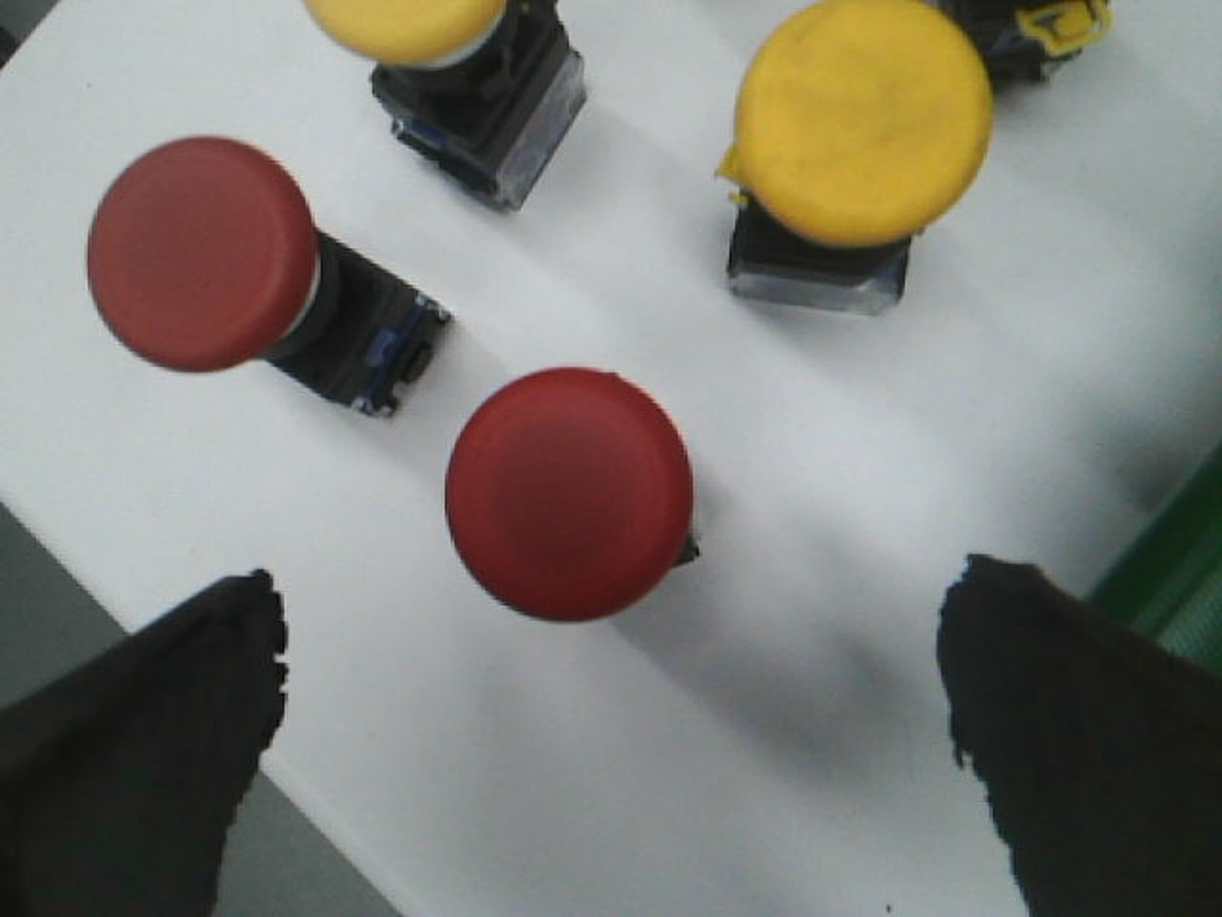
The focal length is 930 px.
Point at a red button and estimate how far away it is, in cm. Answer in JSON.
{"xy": [568, 491], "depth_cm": 13.9}
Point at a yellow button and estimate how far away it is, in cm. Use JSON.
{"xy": [863, 119], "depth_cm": 14.0}
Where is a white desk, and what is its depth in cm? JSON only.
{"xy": [821, 631], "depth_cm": 20.4}
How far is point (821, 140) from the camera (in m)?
0.140
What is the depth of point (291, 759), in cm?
21.4
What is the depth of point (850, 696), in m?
0.202
